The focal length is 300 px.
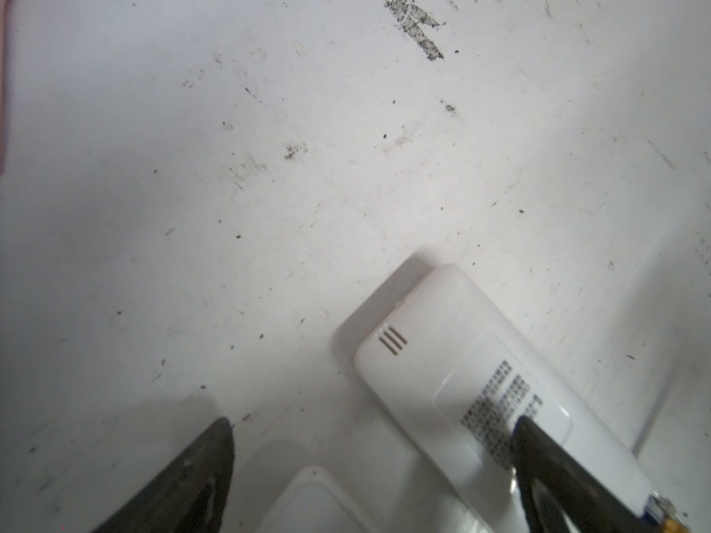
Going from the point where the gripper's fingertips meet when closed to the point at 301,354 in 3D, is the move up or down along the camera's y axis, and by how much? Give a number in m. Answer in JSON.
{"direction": "up", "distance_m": 0.019}

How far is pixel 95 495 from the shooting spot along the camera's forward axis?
96mm

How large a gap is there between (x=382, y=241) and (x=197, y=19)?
13.7 centimetres

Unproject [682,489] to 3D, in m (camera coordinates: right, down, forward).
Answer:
(0.130, 0.083, 0.114)

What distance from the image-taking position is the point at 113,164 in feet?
0.406

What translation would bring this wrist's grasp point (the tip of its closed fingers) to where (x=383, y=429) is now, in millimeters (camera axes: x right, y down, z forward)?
(6, 6, 14)

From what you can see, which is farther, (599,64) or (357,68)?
(599,64)

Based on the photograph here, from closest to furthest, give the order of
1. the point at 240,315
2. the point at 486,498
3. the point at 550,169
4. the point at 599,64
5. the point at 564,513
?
1. the point at 564,513
2. the point at 486,498
3. the point at 240,315
4. the point at 550,169
5. the point at 599,64

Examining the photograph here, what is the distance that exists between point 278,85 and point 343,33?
4.8cm

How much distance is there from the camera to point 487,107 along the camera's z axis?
0.155 m

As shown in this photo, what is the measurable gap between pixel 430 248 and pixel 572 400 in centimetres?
7.3

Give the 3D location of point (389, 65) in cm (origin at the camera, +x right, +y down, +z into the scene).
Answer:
(1.8, -9.9, 15.5)

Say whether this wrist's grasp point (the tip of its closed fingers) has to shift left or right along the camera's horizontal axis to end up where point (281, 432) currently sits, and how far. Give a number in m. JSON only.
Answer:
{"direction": "left", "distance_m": 0.029}

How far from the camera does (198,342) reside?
0.360 ft

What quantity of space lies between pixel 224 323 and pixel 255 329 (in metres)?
0.011

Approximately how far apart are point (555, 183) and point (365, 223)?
0.331 ft

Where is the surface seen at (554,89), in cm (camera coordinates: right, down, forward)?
(11.5, -9.6, 16.5)

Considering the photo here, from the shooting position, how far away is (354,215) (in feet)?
0.422

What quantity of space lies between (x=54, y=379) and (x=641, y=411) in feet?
0.717

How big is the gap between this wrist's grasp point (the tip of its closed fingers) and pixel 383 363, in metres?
0.020

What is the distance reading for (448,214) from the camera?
5.28 inches

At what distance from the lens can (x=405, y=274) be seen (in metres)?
0.124

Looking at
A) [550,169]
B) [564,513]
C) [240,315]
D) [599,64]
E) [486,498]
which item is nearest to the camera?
[564,513]

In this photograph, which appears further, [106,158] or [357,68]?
[357,68]

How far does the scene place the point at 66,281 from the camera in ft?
0.362

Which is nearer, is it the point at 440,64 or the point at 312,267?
the point at 312,267

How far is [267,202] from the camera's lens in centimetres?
12.6
